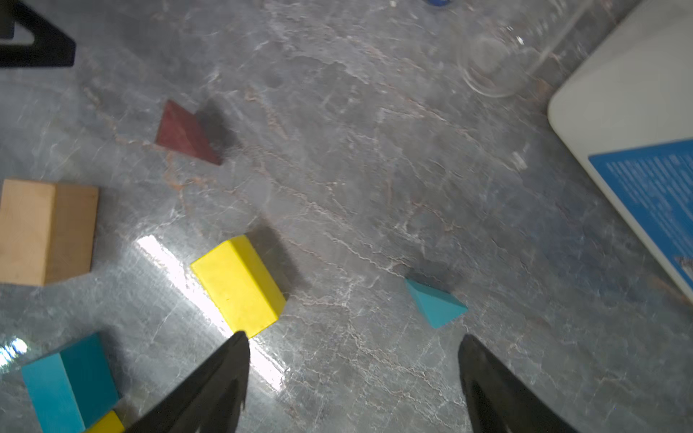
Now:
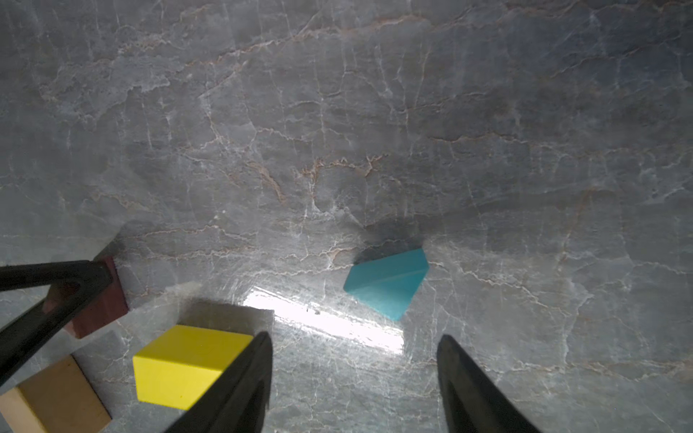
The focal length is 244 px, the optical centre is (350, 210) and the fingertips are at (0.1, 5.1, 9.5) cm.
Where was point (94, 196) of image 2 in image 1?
[247, 95]
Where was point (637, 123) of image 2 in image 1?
[575, 299]
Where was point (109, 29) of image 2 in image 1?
[352, 20]
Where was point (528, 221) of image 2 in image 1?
[508, 315]
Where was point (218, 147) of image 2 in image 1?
[370, 144]
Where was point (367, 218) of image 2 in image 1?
[431, 255]
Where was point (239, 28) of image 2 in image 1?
[431, 97]
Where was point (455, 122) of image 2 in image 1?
[506, 239]
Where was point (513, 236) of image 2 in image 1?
[497, 319]
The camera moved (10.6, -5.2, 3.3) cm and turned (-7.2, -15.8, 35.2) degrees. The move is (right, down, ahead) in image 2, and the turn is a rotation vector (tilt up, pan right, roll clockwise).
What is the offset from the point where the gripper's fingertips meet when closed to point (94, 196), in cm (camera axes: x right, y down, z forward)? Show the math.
Same point in image 1: (247, 95)
Lens distortion: small
With the camera's turn undone = (247, 95) rotated by (7.2, 15.8, -35.2) degrees = (261, 130)
Shift in x = 261 − 94 = 167 px
Pixels from centre = 261 − 350 = -89 px
Depth = (focal length × move right − pixels from centre × move ahead) ÷ shift = (244 × 10.6 − (-89) × 3.3) ÷ 167 = (2586.4 − (-293.7)) ÷ 167 = 2880.1 ÷ 167 = 17.2 cm
Right of the camera ≈ -18.2 cm
Down from the camera ≈ -0.9 cm
Offset = (right, down, depth) − fingertips = (-18.2, -0.9, 17.2) − (0.1, 5.1, 9.5) = (-18.3, -6.0, 7.7) cm
Between the fingers? no
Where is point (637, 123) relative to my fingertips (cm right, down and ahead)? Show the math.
Same point in image 1: (575, 299)
Lens distortion: small
With the camera's turn undone = (575, 299) rotated by (7.2, 15.8, -35.2) degrees = (752, 67)
Shift in x = 752 − 637 = 115 px
Pixels from centre = 752 − 350 = 402 px
Depth = (focal length × move right − pixels from centre × move ahead) ÷ shift = (244 × 10.6 − 402 × 3.3) ÷ 115 = (2586.4 − 1326.6) ÷ 115 = 1259.8 ÷ 115 = 11.0 cm
Right of the camera ≈ 13.0 cm
Down from the camera ≈ -3.7 cm
Offset = (right, down, depth) − fingertips = (13.0, -3.7, 11.0) − (0.1, 5.1, 9.5) = (12.9, -8.8, 1.5) cm
Between the fingers? no
